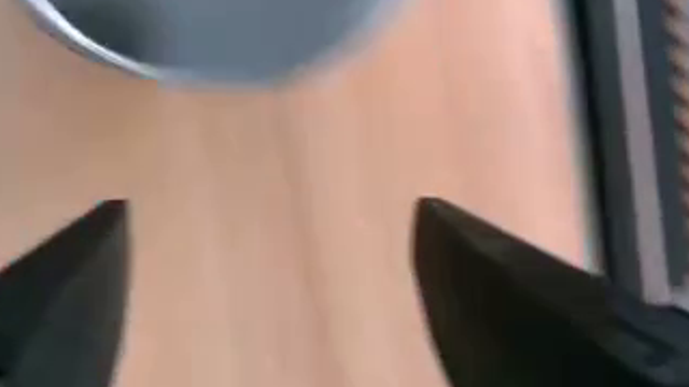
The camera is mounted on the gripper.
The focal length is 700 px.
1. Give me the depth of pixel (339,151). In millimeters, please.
219 millimeters
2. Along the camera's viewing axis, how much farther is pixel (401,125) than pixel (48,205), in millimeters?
40 millimeters
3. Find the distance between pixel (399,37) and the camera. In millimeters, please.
220 millimeters
